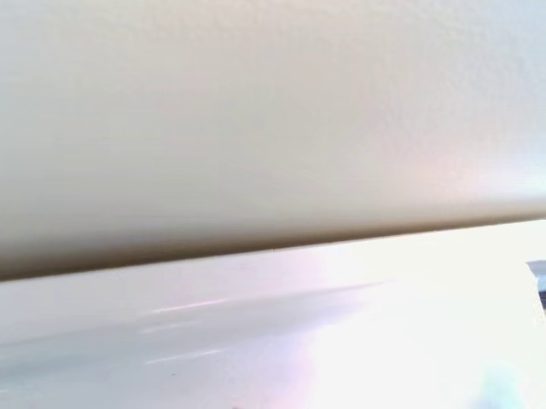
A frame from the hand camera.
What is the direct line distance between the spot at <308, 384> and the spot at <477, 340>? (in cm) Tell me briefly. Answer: Looks like 9.9 centimetres.
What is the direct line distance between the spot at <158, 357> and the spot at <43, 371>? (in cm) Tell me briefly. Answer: Looks like 4.1 centimetres.
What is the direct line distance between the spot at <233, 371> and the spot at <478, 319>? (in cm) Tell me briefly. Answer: Looks like 13.7 centimetres.
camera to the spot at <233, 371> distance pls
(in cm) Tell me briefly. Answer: 21.5 centimetres or so.
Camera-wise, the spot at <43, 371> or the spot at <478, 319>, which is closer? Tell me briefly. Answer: It's the spot at <43, 371>.
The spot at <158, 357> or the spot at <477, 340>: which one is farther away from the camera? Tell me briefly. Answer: The spot at <477, 340> lies farther out.
